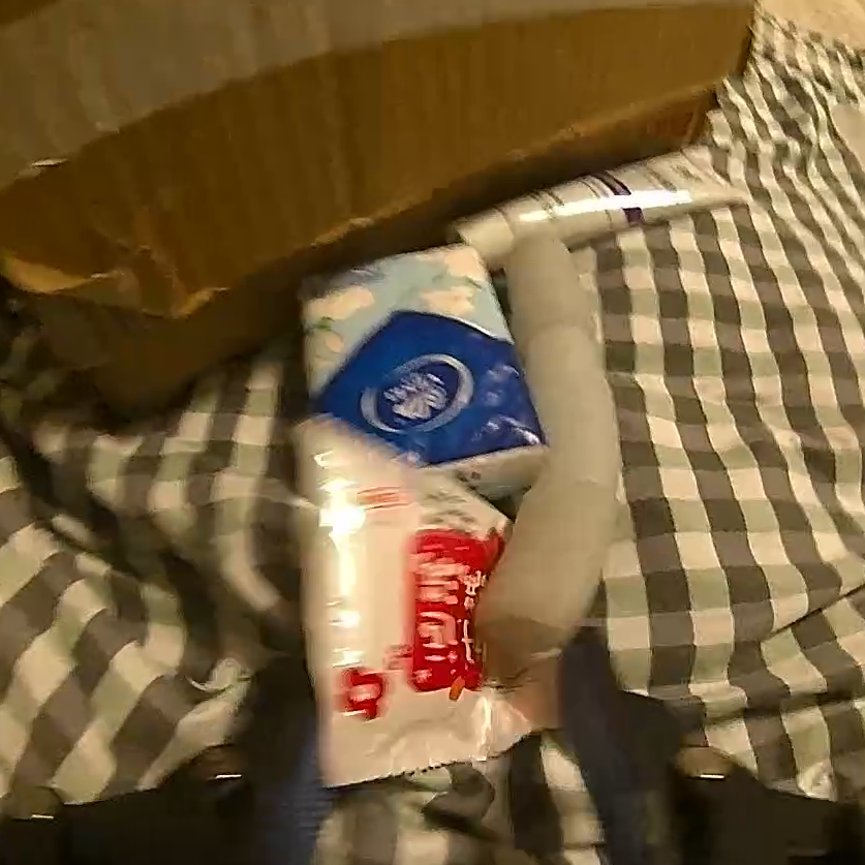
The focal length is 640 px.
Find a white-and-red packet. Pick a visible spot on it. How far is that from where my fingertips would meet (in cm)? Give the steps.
Where the fingertips would meet: pixel (457, 647), depth ≈ 13.1 cm
White-and-red packet: pixel (404, 547), depth ≈ 12.0 cm
Ahead = object depth − fingertip depth = 12.0 − 13.1 = -1.1 cm
Right of the fingertips ≈ -1.0 cm
Down from the fingertips ≈ -2.2 cm
Straight-line distance = √(ahead² + right² + down²) = √((-1.1)² + (-1.0)² + (-2.2)²) = 2.7 cm
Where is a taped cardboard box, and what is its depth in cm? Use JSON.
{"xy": [214, 61], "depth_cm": 9.3}
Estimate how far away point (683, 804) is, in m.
0.074
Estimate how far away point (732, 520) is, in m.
0.146
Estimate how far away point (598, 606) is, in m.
0.131
